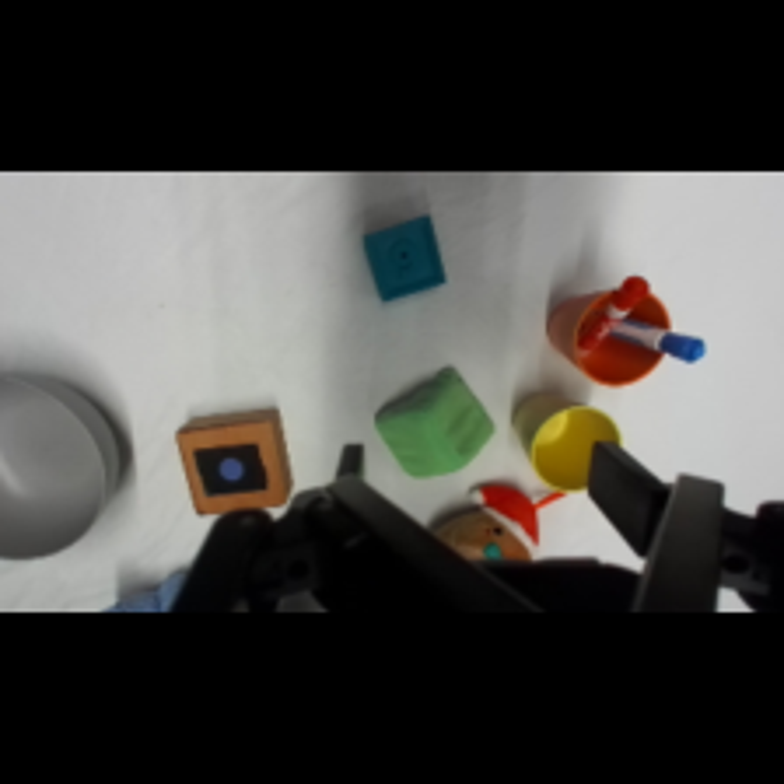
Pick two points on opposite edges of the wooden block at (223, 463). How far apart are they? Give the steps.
Physical size ≈ 9.3 cm
Edge pixels: (186, 469), (286, 455)
Size in the image = √((286 - 186)² + (469 - 455)²) = 101 px
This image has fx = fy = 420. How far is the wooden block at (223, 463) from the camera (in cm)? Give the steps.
Depth = focal length × physical size / size in the image = 420 × 9.3 / 101 = 38.7 cm
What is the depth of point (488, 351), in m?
0.423
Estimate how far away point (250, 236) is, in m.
0.385
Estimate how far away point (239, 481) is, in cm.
40.6
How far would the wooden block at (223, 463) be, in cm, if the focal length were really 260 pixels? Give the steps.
Depth = focal length × physical size / size in the image = 260 × 9.3 / 101 = 23.9 cm
